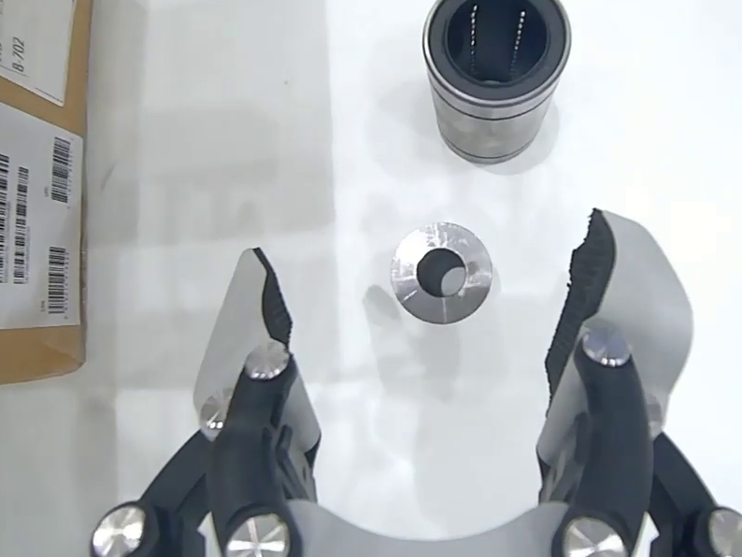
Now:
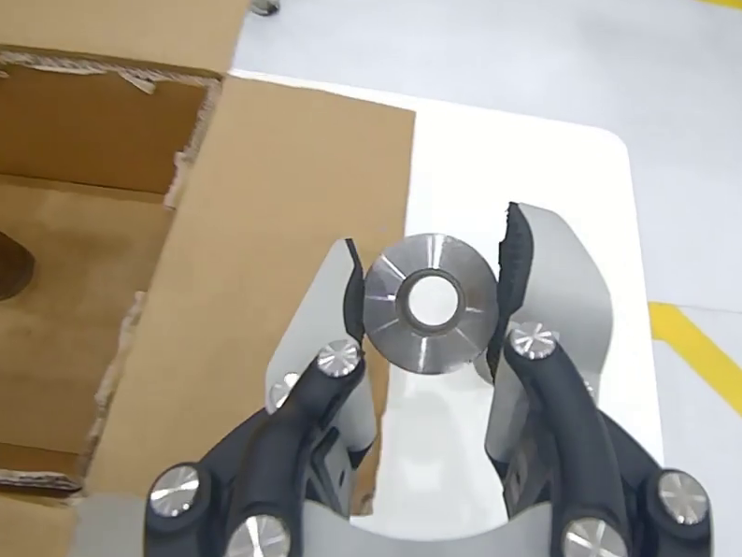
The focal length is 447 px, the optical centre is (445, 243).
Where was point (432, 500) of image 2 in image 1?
[401, 347]
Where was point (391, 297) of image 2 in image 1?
moved
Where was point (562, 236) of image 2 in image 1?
moved
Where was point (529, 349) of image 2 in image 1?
moved
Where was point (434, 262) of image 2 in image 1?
moved
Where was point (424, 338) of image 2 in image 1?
moved
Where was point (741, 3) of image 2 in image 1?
out of view
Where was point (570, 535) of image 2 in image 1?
on the gripper
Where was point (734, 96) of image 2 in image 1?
out of view
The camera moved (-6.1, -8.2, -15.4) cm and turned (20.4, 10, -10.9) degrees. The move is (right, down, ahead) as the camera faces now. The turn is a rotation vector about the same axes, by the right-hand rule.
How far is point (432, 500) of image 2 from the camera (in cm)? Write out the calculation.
Same point in image 1: (401, 347)
Lens distortion: small
Without the rotation = (401, 347) rotated by (-20.4, -10, 10.9) degrees = (265, 525)
Shift in x = 265 - 432 = -167 px
Pixels from centre = 265 - 445 = -180 px
Depth = (focal length · move right - pixels from centre · move ahead) / shift = (447 · (-6.1) - (-180) · (-15.4)) / (-167) = (-2726.7 - 2772) / (-167) = -5498.7 / (-167) = 32.9 cm
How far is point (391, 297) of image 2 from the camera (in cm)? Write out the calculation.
Same point in image 1: it moved, so can't triangulate
Depth ≈ 11.5 cm
